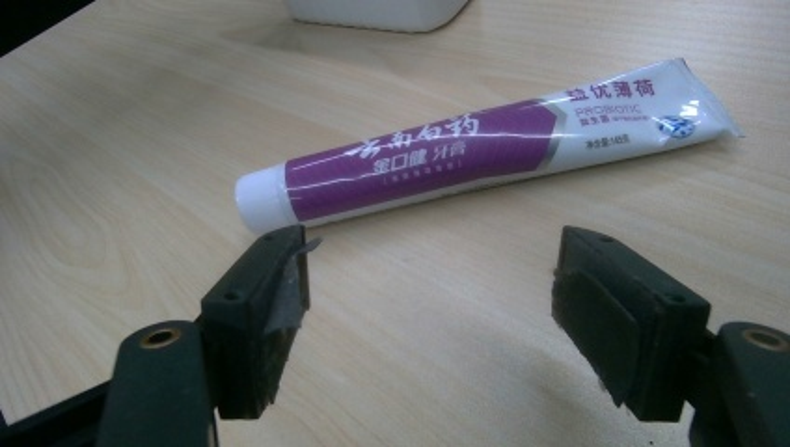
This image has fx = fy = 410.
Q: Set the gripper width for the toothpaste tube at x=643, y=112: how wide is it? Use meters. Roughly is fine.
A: Best guess: 0.03m.
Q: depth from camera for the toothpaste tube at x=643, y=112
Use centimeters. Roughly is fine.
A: About 16cm.
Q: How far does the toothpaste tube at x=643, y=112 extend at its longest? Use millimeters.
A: I'd put the toothpaste tube at x=643, y=112 at 197mm.
